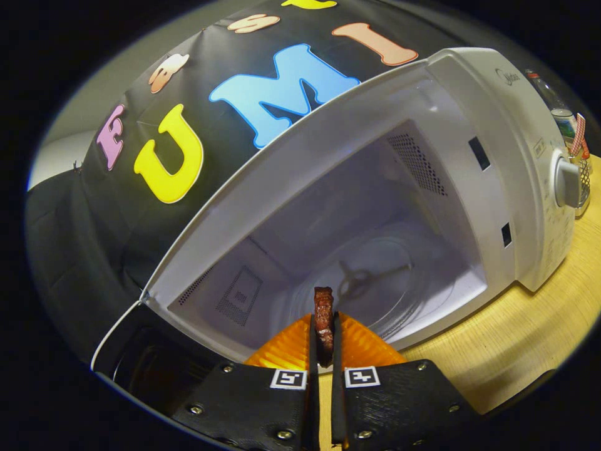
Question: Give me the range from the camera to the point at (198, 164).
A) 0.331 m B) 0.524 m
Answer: B) 0.524 m

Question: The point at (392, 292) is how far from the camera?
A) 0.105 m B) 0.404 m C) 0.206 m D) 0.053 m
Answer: C) 0.206 m

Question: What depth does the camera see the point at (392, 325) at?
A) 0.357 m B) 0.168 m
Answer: B) 0.168 m

